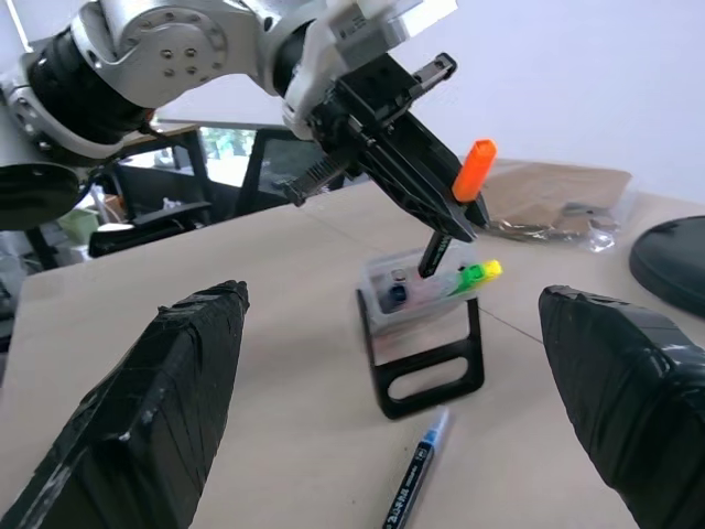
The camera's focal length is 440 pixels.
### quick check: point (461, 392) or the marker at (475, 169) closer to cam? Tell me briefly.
I'd say the marker at (475, 169).

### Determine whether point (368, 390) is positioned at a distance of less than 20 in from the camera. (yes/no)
Yes.

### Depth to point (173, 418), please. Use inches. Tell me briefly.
Point (173, 418) sits about 2.4 in away.

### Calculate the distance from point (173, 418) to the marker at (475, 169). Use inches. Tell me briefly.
I'd say 6.0 in.

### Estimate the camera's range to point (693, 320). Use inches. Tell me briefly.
That's 13.1 in.

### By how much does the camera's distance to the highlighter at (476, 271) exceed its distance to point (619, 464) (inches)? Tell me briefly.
6.3 in more distance.

